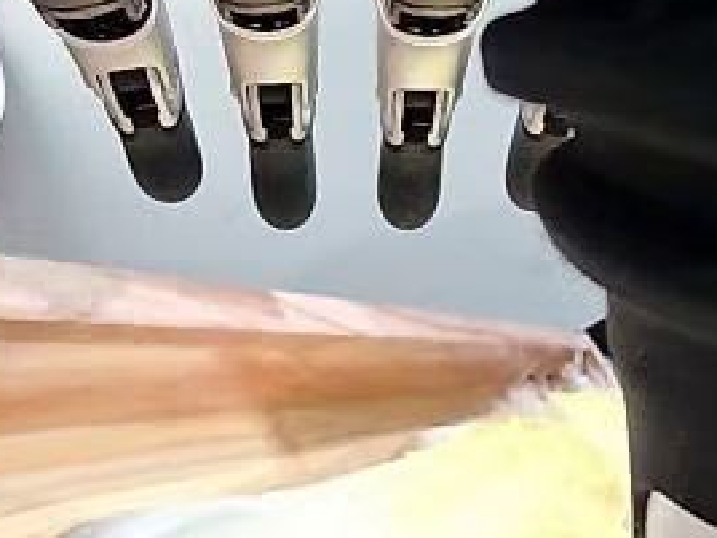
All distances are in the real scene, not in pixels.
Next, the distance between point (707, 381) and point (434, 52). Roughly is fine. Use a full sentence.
Measured point to point, point (707, 381) and point (434, 52) are 4 in apart.
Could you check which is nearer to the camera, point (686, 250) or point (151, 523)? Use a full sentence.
For point (686, 250) versus point (151, 523), closer to the camera is point (686, 250).
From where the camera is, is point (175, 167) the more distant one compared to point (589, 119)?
yep
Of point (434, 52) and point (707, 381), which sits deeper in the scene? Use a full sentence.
Of point (434, 52) and point (707, 381), the one farther from the camera is point (434, 52).
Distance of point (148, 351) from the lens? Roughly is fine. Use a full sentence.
The image puts point (148, 351) at a depth of 8 in.
